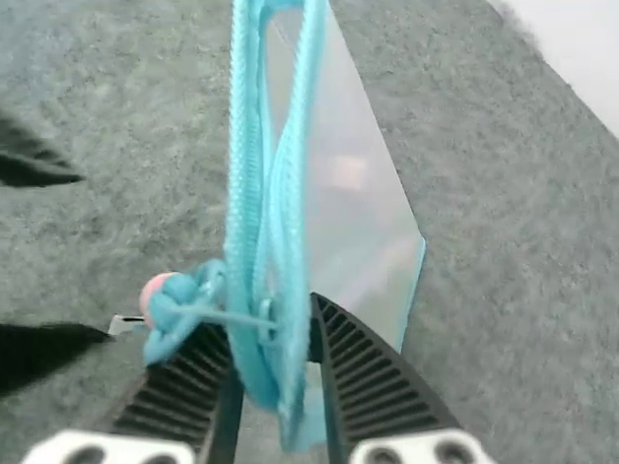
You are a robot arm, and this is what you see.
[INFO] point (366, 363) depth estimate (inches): 4.0
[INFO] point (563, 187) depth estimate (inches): 13.9
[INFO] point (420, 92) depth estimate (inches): 13.7
